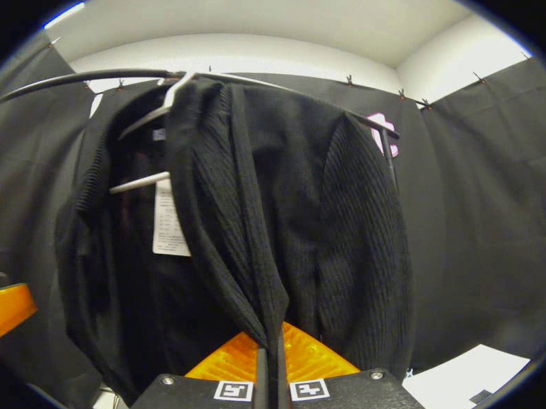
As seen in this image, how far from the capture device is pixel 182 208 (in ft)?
0.395

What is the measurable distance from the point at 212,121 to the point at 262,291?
0.424ft

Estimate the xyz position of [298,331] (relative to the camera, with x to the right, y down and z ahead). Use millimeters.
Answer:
(16, 84, 110)

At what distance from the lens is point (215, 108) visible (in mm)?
147

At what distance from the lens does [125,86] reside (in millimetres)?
940

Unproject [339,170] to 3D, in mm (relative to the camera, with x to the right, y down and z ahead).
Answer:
(46, -27, 149)

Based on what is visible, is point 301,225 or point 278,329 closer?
point 278,329

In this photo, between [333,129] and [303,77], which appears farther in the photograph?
[303,77]

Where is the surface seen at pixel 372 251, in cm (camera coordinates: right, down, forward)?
(6.4, 3.3, 12.9)

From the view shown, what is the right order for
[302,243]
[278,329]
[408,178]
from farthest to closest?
1. [408,178]
2. [302,243]
3. [278,329]

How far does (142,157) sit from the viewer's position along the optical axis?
24.6cm

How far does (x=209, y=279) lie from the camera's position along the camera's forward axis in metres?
0.112

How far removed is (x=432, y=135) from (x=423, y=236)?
27.81 inches

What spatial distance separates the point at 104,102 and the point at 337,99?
133.0 cm

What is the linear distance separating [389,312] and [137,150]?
330 millimetres

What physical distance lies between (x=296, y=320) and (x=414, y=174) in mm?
1127

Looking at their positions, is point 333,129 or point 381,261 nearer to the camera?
point 381,261

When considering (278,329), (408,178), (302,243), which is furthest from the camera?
(408,178)

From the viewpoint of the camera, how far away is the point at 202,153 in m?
0.132

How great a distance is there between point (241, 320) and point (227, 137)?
129 mm

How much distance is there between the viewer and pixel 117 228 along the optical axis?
0.212m

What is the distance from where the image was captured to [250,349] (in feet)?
0.307

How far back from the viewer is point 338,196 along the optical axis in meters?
0.147
